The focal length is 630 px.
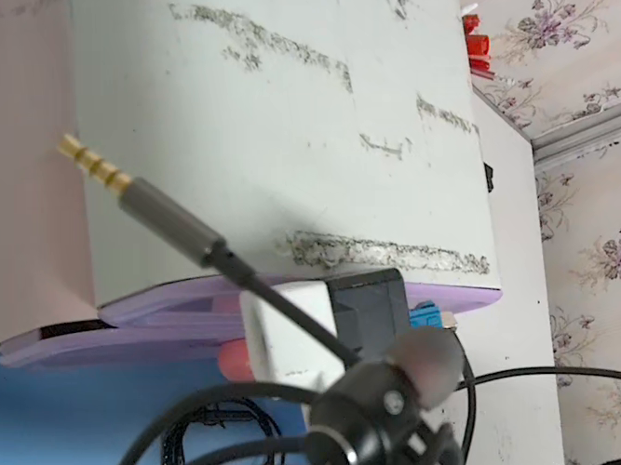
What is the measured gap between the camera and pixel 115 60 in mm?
244

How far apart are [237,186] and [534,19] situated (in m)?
0.709

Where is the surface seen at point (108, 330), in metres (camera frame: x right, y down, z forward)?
(-0.072, 0.037, 0.274)

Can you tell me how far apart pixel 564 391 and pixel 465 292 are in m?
0.696

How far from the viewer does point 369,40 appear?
29.3 centimetres

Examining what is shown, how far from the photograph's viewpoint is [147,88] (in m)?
0.233

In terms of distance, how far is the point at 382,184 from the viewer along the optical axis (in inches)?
10.80

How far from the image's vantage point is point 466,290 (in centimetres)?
30.5

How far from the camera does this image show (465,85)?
34.7 centimetres

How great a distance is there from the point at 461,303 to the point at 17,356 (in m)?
0.190

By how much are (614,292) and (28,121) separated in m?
0.821

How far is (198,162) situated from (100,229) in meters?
0.048

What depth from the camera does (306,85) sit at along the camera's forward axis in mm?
258

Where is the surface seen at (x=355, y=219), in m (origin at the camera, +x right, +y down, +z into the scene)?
(0.020, -0.004, 0.258)

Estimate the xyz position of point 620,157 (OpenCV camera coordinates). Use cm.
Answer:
(49.3, -12.0, 93.7)

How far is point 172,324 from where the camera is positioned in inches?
10.77

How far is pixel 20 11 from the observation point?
0.298 meters
